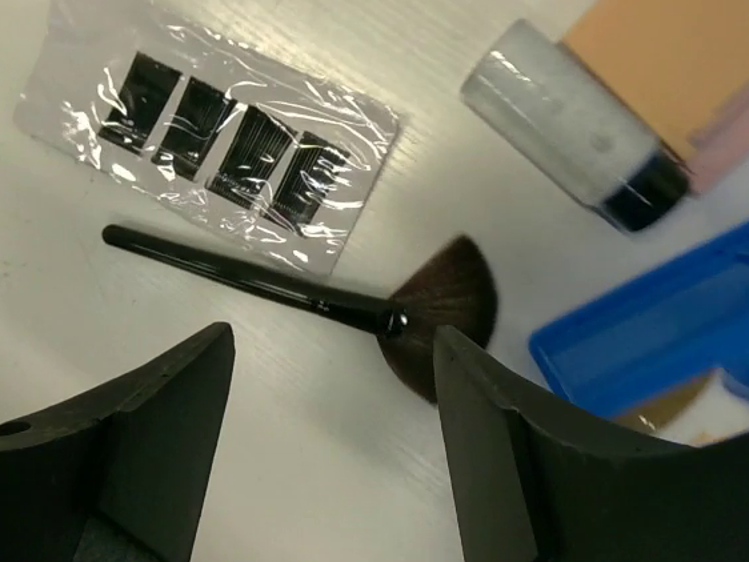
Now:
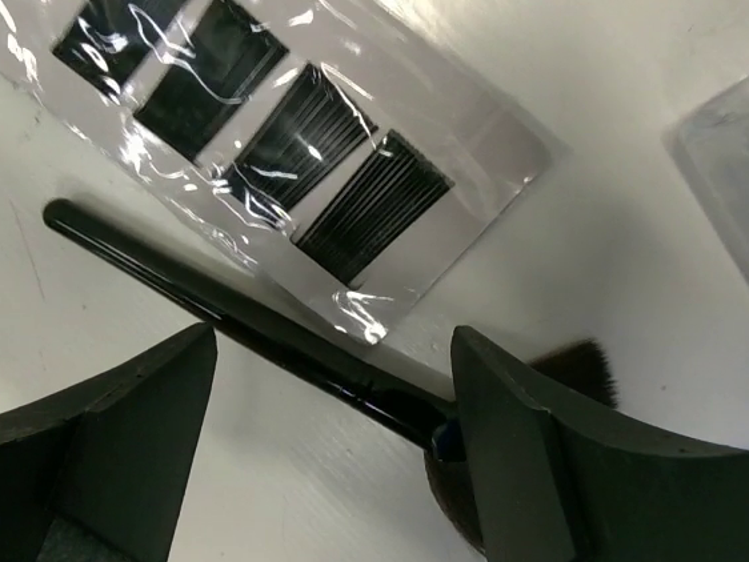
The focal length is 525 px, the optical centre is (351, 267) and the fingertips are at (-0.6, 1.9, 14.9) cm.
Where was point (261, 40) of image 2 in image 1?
[220, 99]
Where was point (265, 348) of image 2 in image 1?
[260, 290]
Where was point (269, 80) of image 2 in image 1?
[229, 120]
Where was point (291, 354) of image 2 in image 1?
[276, 290]
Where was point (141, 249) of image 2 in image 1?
[170, 245]
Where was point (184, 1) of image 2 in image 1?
[173, 88]
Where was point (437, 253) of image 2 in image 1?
[352, 199]
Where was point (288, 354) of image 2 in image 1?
[275, 291]
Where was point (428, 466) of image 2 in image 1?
[381, 345]
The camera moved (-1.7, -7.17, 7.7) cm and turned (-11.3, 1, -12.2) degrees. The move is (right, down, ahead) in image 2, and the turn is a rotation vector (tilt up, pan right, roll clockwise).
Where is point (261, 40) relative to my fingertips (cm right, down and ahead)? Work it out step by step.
Same point in image 1: (220, 99)
Lens distortion: small
Without the rotation = (220, 99) rotated by (11.3, -1, 12.2) degrees = (251, -53)
Parallax in y = -53 - 40 = -93 px
Pixels from centre = -53 - 267 = -320 px
Depth = (focal length * move down - pixels from centre * move ahead) / parallax = (525 * (-7.17) - (-320) * 7.7) / (-93) = (-3764.25 - (-2464)) / (-93) = -1300.25 / (-93) = 14.0 cm
Right of the camera = (x - centre x) * depth / focal length = (261 - 351) * 14.0 / 525 = -2.4 cm
Down from the camera = (y - centre y) * depth / focal length = (40 - 267) * 14.0 / 525 = -6.1 cm
Offset = (right, down, depth) - fingertips = (-2.4, -6.1, 14.0) - (-0.6, 1.9, 14.9) = (-1.8, -8.0, -0.9) cm
Between the fingers? no
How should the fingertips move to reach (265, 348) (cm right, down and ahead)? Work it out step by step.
Same point in image 1: (260, 290)
Lens distortion: small
Without the rotation = (260, 290) rotated by (11.3, -1, 12.2) degrees = (257, 165)
Parallax in y = 165 - 348 = -183 px
Pixels from centre = 165 - 267 = -102 px
Depth = (focal length * move down - pixels from centre * move ahead) / parallax = (525 * (-7.17) - (-102) * 7.7) / (-183) = (-3764.25 - (-785.4)) / (-183) = -2978.85 / (-183) = 16.3 cm
Right of the camera = (x - centre x) * depth / focal length = (265 - 351) * 16.3 / 525 = -2.7 cm
Down from the camera = (y - centre y) * depth / focal length = (348 - 267) * 16.3 / 525 = 2.5 cm
Offset = (right, down, depth) - fingertips = (-2.7, 2.5, 16.3) - (-0.6, 1.9, 14.9) = (-2.1, 0.6, 1.4) cm
Between the fingers? maybe
